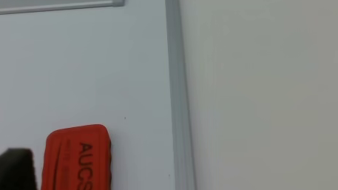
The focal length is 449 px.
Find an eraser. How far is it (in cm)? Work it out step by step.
Pixel: (77, 177)
Edge pixels: (42, 176), (111, 176)
Size in pixels = 111 - 42 = 69 px
Real size ≈ 5.8 cm
Depth = focal length × real size / size in pixels = 449 × 5.8 / 69 = 37.7 cm
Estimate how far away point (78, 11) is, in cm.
55.7
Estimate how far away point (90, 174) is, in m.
0.387
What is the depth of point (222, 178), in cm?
40.1
